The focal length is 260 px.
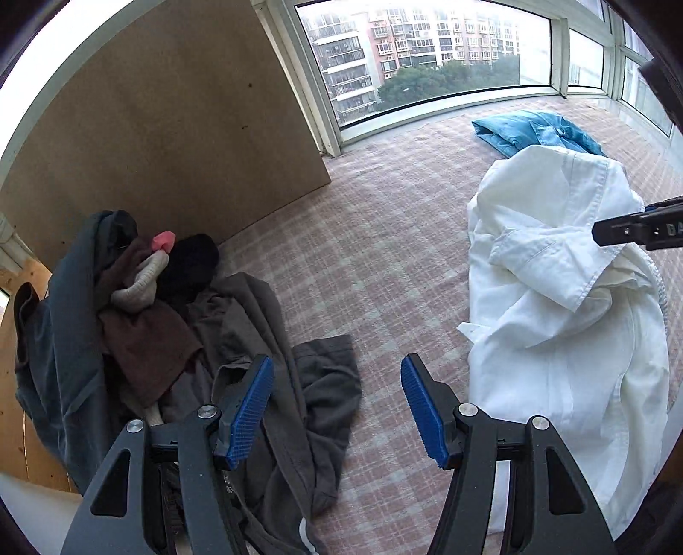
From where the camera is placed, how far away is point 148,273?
0.250 meters

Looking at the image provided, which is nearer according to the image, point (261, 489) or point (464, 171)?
point (261, 489)

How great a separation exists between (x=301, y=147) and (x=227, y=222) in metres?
0.177

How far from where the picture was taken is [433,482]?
0.183m

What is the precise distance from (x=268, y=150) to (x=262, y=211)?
10.9cm

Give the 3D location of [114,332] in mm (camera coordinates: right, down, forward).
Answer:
(-233, 46, 197)

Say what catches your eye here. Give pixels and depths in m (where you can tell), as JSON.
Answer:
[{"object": "brown board", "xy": [170, 127], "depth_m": 0.267}, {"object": "white shirt", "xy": [555, 299]}]

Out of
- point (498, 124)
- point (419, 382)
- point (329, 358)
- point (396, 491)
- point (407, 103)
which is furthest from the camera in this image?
point (407, 103)

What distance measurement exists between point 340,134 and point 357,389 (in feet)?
1.527

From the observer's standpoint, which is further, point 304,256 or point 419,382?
point 304,256

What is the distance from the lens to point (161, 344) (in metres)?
0.239

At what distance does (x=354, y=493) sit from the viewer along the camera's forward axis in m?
0.196

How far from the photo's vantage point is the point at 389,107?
494mm

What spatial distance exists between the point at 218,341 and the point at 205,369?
0.130 feet

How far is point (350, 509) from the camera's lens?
187 millimetres

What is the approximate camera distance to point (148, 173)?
29.6cm

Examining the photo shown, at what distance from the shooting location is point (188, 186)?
342mm

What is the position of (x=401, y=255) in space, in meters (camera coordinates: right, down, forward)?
(0.078, -0.041, 0.319)
